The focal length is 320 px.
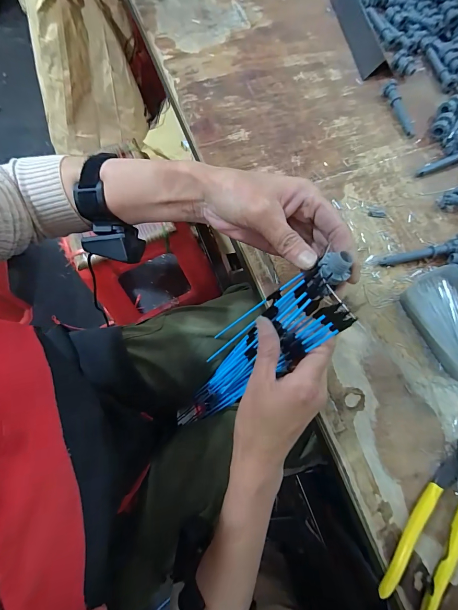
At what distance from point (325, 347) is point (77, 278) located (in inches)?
50.52

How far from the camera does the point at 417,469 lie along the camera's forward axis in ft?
0.972

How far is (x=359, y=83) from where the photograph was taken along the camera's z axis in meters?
0.510

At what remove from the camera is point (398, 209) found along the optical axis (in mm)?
414

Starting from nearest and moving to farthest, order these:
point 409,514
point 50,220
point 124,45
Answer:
point 409,514 → point 50,220 → point 124,45

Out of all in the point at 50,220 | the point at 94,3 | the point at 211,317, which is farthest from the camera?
the point at 94,3

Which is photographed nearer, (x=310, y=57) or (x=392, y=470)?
(x=392, y=470)

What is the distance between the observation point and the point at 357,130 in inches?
18.57

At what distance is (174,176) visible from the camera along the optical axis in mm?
286

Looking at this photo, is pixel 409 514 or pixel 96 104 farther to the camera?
pixel 96 104

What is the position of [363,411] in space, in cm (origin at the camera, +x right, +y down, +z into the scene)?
(14.3, 11.4, 31.8)

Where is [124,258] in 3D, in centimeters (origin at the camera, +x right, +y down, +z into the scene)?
(-10.8, -4.6, 34.3)

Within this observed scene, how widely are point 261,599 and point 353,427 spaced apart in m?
0.711

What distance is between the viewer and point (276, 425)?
0.249 m

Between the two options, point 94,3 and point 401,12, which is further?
point 94,3

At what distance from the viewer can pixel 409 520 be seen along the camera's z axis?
277mm

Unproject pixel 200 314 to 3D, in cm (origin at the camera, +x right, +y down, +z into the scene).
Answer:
(-3.9, 1.7, 45.5)

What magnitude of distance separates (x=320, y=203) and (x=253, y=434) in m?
0.193

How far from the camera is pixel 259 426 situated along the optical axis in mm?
254

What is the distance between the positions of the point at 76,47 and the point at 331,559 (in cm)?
153.2

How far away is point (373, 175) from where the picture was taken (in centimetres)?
43.7

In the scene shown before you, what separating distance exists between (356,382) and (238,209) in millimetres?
220

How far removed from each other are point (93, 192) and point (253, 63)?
389 millimetres
